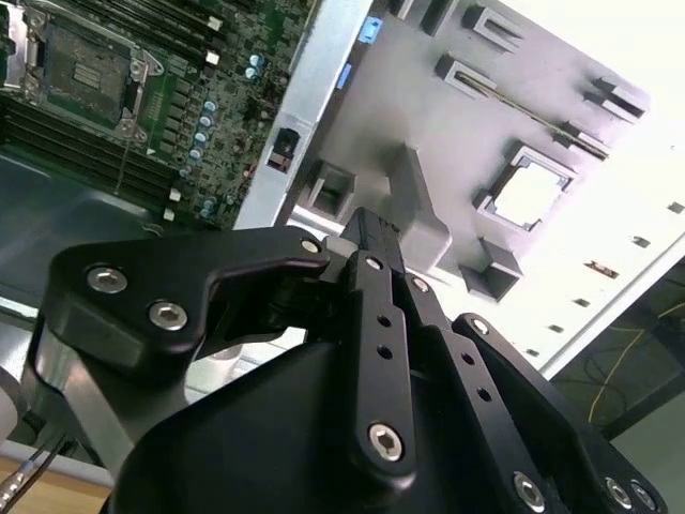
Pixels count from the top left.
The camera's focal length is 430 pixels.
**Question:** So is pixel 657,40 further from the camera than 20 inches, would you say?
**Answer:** No.

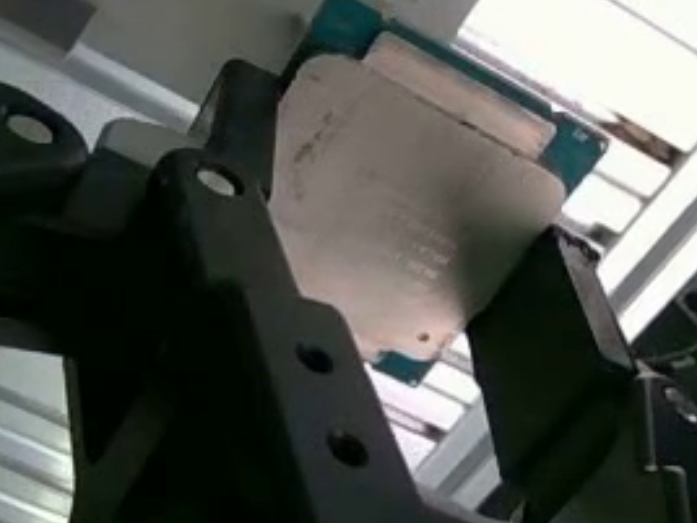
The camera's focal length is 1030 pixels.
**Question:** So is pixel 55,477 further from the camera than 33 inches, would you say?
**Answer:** No.

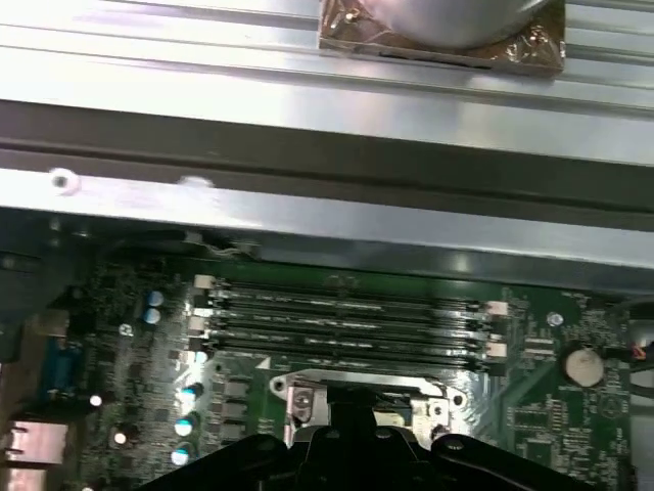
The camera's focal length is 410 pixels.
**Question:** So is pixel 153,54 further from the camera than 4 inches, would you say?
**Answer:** Yes.

